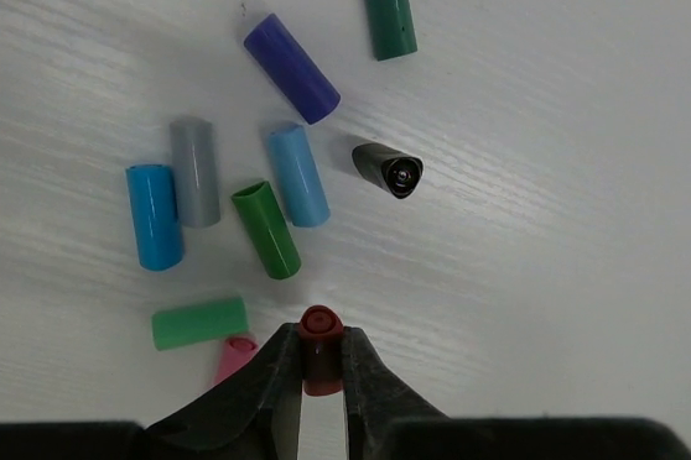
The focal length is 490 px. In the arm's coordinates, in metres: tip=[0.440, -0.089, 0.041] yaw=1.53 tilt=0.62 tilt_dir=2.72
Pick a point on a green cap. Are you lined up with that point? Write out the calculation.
Green cap: at (256, 205)
Where the gripper would land if lowered straight down: (322, 334)
Offset right in the image ≈ -0.016 m
Offset up in the image ≈ 0.037 m
Image right, in the arm's axes = (cos(yaw), sin(yaw)) = (cos(1.53), sin(1.53)) = (0.041, 0.999)
Image up, in the arm's axes = (-sin(yaw), cos(yaw)) = (-0.999, 0.041)
Move = offset right * image right + offset up * image up = -0.016 * (0.041, 0.999) + 0.037 * (-0.999, 0.041) = (-0.038, -0.014) m
Goal = tip + move = (0.440, -0.089) + (-0.038, -0.014) = (0.402, -0.103) m
Distance to move = sqrt((-0.038)^2 + (-0.014)^2) = 0.040 m
Lined up (within 0.02 m)? 0.040 >= 0.02, so no
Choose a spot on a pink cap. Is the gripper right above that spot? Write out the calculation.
Pink cap: at (240, 349)
Where the gripper would land if lowered straight down: (322, 334)
Offset right in the image ≈ -0.023 m
Offset up in the image ≈ -0.014 m
Image right, in the arm's axes = (cos(yaw), sin(yaw)) = (cos(1.53), sin(1.53)) = (0.041, 0.999)
Image up, in the arm's axes = (-sin(yaw), cos(yaw)) = (-0.999, 0.041)
Move = offset right * image right + offset up * image up = -0.023 * (0.041, 0.999) + (-0.014) * (-0.999, 0.041) = (0.013, -0.024) m
Goal = tip + move = (0.440, -0.089) + (0.013, -0.024) = (0.453, -0.113) m
Distance to move = sqrt(0.013^2 + (-0.024)^2) = 0.027 m
Lined up (within 0.02 m)? 0.027 >= 0.02, so no
